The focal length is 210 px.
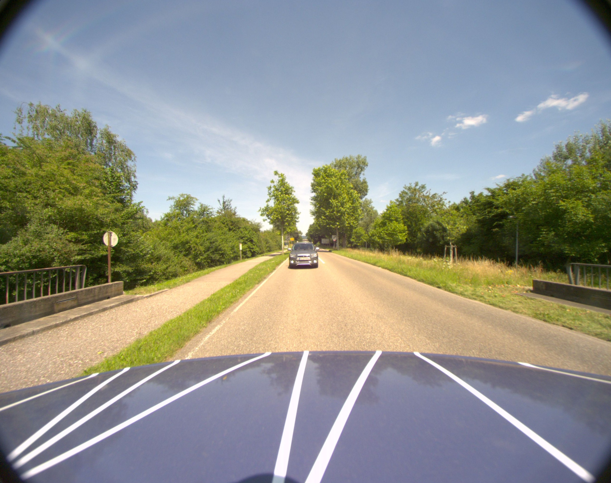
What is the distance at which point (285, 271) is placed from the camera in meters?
12.9

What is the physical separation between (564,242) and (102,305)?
81.2 ft

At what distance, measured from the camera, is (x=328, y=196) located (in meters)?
37.9

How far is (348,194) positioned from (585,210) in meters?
26.8

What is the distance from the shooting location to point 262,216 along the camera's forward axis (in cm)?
2808

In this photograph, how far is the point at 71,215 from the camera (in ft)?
22.2

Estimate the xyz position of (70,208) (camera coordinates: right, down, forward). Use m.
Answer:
(-6.90, -1.02, 6.27)

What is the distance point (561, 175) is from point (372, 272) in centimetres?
1549

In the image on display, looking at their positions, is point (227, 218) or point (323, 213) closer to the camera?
point (227, 218)

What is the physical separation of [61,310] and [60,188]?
4810mm

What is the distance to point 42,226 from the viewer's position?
6.72 metres

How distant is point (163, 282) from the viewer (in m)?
11.3

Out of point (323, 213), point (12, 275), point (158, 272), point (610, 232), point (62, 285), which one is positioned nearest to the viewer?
point (12, 275)

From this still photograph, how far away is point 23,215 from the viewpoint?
20.9 ft

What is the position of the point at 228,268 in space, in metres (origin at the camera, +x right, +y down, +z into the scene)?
(-5.86, 1.82, 16.00)

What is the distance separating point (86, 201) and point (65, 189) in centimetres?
91

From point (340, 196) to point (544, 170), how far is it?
24.6m

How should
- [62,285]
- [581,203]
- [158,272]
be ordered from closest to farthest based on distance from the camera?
[62,285] < [158,272] < [581,203]

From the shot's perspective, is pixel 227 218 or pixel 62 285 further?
pixel 227 218

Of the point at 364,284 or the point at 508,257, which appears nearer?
the point at 364,284

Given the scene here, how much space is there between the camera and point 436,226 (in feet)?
103

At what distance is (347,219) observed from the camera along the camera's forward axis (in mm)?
37213

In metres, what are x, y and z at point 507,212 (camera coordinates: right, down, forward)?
(17.43, -2.72, 18.64)
